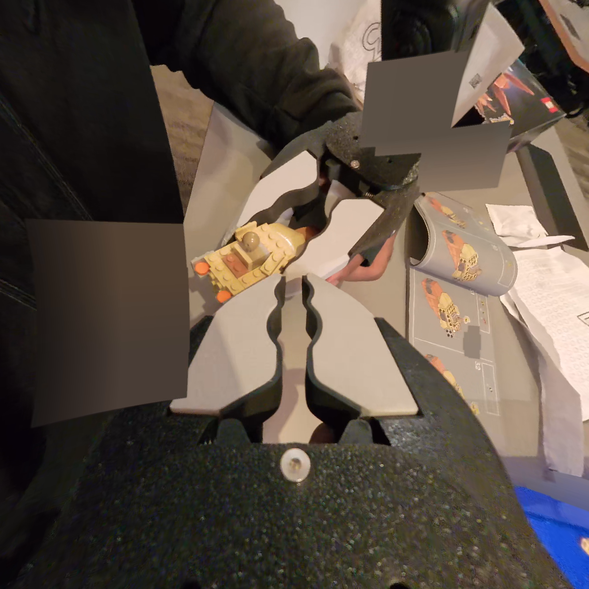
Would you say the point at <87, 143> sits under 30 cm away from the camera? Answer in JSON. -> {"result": true}
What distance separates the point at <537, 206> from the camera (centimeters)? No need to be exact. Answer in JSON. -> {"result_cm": 46}
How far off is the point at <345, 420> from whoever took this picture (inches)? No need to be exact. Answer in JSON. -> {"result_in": 3}
